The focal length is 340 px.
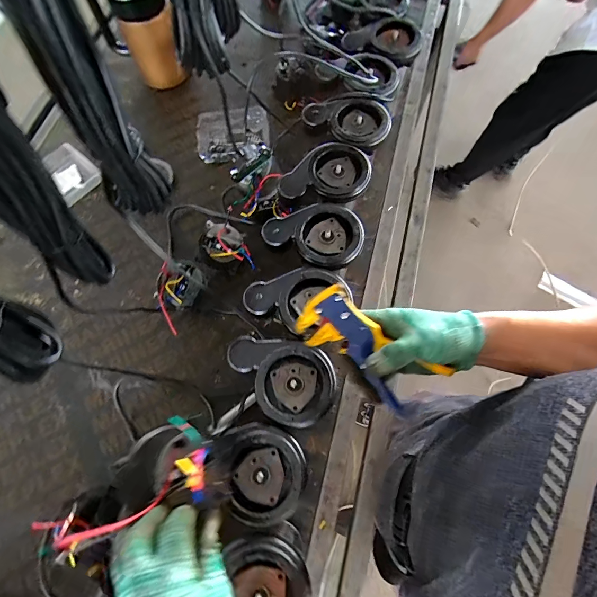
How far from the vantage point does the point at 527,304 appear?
1.603 metres

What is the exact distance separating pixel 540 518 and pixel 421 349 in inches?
5.97

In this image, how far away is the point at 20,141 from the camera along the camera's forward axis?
0.247 metres

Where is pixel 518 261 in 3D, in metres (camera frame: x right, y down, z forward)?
(0.996, -0.166, 1.534)

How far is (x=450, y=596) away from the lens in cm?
25.2

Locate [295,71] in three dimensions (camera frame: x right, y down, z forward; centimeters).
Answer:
(-0.6, -56.2, 84.8)

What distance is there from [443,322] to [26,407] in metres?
0.775

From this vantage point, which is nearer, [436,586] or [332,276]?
[436,586]

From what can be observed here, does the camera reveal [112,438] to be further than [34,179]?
Yes

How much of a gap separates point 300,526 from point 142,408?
356 mm

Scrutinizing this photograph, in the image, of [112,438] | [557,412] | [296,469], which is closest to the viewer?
[557,412]

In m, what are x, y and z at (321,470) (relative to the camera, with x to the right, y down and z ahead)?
(0.042, 0.313, 0.606)

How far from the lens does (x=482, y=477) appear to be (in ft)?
0.965

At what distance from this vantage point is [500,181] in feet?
5.718

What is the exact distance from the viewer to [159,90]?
0.911 metres

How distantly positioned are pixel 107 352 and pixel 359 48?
823 millimetres

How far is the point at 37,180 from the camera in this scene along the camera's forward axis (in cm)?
27.1

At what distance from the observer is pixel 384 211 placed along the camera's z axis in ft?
2.559

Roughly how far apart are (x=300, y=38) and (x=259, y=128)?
0.687 ft

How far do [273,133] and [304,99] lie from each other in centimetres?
14.3

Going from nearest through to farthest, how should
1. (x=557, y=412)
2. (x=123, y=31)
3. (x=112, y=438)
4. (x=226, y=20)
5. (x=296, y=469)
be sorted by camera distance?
(x=557, y=412) < (x=296, y=469) < (x=226, y=20) < (x=112, y=438) < (x=123, y=31)

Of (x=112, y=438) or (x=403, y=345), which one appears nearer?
(x=403, y=345)

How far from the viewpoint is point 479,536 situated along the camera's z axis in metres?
0.260
